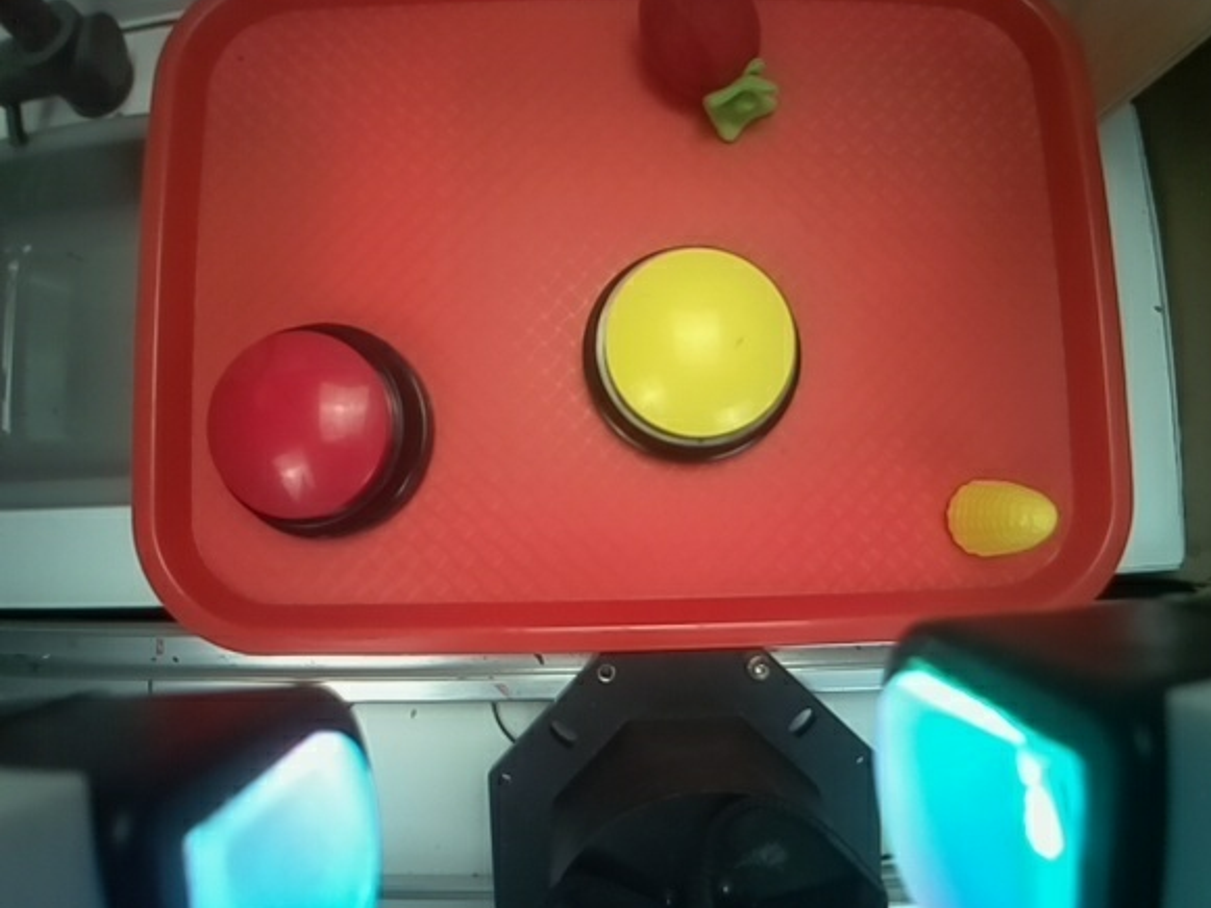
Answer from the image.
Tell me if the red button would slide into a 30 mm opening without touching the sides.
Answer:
No.
